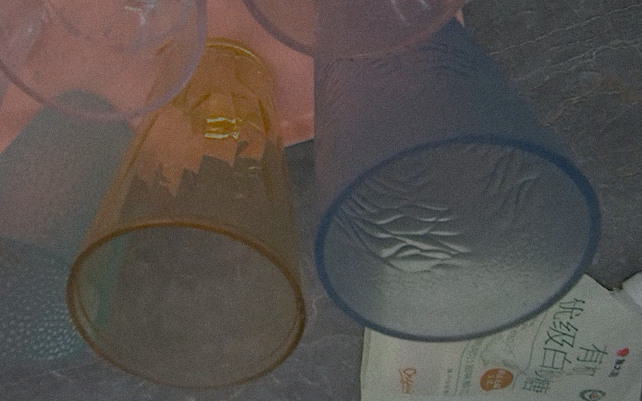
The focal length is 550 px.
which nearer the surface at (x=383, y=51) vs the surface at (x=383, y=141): The surface at (x=383, y=141).
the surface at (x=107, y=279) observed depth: 20.7 centimetres.
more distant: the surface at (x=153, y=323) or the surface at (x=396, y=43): The surface at (x=153, y=323).
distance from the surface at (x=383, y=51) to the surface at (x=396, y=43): 0.5 centimetres.
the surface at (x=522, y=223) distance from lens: 20.5 centimetres.
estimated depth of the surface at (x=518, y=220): 20.6 centimetres.
